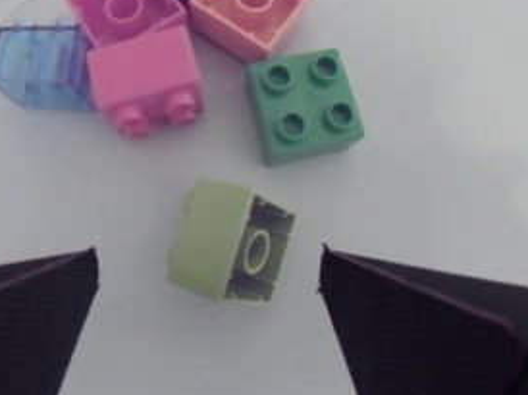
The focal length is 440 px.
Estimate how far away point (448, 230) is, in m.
0.144
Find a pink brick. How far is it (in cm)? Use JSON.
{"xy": [141, 70], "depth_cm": 12.6}
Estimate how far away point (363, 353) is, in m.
0.080
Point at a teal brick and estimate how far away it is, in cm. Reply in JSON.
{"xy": [305, 110], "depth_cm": 13.5}
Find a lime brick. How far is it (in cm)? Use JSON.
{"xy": [228, 253], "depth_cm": 11.3}
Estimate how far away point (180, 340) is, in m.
0.139
